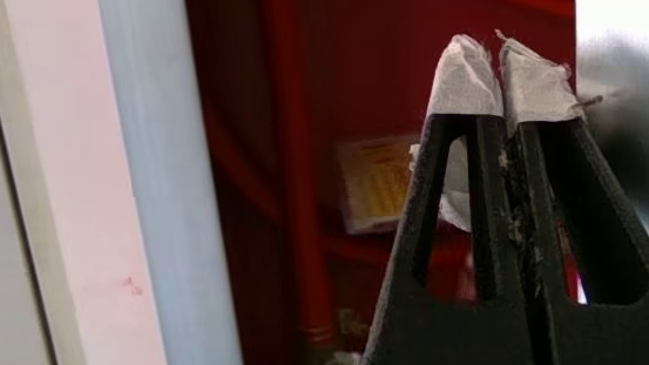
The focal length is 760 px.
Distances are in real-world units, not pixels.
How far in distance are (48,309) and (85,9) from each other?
22.3 centimetres

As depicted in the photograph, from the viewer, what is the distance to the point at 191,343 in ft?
1.297

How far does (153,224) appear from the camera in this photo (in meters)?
0.369

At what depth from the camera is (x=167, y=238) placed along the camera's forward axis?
1.222 ft

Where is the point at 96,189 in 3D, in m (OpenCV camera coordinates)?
(-0.157, 0.003, 0.557)

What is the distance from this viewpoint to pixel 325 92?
1.717 ft

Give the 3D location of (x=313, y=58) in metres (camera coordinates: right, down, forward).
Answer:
(-0.007, -0.085, 0.513)

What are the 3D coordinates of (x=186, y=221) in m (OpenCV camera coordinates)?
(-0.064, 0.017, 0.371)

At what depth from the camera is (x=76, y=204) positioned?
559mm

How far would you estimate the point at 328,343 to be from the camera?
1.690ft

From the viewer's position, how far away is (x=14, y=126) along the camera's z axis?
0.549 m

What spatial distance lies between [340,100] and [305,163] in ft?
0.183

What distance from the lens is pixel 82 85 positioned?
531 millimetres

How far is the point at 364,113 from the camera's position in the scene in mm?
531
